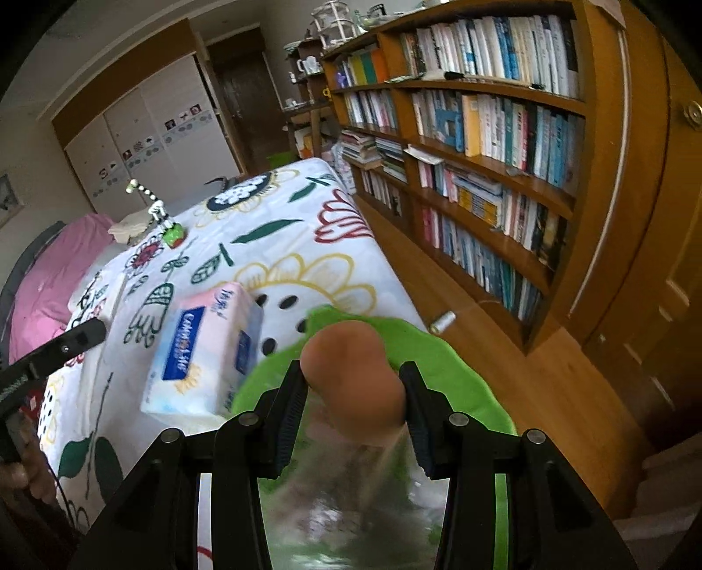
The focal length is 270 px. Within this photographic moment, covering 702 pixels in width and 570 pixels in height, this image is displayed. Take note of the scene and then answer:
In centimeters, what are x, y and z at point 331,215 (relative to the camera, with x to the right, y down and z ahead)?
(-2.7, -11.1, 35.6)

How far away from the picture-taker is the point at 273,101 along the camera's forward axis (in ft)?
12.93

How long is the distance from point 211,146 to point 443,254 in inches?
128.61

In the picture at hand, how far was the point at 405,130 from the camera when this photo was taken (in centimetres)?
95.6

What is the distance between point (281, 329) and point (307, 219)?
0.602 ft

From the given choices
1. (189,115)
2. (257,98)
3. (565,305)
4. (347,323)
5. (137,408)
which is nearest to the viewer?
(347,323)

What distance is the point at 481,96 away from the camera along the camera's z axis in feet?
1.83

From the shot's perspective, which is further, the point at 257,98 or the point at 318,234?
the point at 257,98

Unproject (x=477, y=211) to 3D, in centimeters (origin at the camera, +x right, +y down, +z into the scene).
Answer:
(46.7, -32.0, 89.0)

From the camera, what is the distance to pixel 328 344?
0.11 meters

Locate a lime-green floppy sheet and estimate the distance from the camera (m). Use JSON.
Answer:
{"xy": [439, 373], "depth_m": 0.151}

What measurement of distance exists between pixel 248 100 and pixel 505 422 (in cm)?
554.7

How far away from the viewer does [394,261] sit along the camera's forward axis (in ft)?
4.50

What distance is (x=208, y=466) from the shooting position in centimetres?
6.2

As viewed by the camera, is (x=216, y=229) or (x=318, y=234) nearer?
(x=318, y=234)

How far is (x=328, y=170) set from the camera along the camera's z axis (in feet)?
1.61

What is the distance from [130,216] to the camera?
1.88 meters

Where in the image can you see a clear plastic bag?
[351, 504]

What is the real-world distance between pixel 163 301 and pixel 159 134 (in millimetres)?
3682
